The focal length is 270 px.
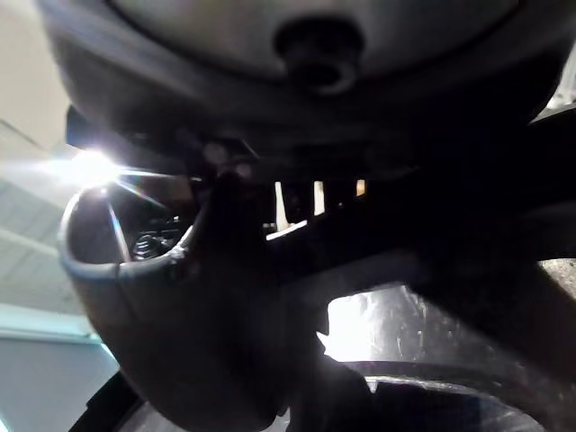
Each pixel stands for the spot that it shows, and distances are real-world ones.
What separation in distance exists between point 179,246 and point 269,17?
47mm

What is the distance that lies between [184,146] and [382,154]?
0.049 metres

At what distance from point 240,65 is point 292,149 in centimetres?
2.1

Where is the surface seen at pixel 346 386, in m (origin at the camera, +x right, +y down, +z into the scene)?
(0.019, 0.058, 0.095)

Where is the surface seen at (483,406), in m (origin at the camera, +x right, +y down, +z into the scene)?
(0.073, 0.071, 0.102)

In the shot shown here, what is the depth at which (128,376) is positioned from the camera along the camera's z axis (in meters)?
0.072

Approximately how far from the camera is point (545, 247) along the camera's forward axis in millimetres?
90

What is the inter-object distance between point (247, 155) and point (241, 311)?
4.2 centimetres

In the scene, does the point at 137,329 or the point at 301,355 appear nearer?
the point at 137,329

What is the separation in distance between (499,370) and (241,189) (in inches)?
4.95

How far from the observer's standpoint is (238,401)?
75 mm

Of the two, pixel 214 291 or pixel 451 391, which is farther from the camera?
pixel 451 391

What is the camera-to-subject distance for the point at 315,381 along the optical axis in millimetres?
92

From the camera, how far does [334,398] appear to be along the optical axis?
0.091m

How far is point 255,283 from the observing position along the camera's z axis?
8.0 centimetres

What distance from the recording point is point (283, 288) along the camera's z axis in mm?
96

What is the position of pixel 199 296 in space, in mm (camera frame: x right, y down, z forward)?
(-22, 18, 63)

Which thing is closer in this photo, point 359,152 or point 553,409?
point 359,152

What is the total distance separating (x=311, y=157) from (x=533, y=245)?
84 mm

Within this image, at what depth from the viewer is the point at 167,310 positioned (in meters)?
0.061

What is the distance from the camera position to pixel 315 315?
10.1 cm
